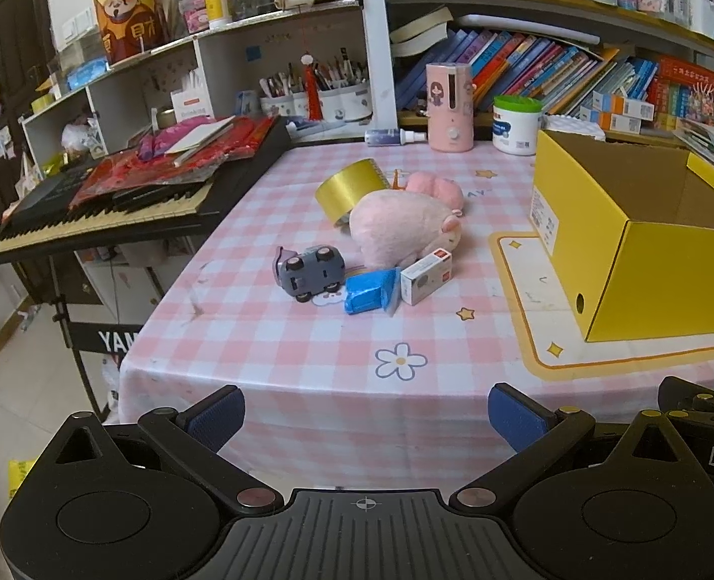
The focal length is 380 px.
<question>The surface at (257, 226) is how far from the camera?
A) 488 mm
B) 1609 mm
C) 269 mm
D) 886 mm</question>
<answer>A</answer>
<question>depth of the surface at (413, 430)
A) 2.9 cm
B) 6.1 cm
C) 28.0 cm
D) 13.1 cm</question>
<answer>C</answer>
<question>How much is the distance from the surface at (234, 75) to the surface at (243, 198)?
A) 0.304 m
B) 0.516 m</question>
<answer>B</answer>
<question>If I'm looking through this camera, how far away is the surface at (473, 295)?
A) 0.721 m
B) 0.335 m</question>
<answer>B</answer>
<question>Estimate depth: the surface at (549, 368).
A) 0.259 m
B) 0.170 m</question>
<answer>A</answer>
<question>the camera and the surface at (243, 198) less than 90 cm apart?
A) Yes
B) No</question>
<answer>A</answer>
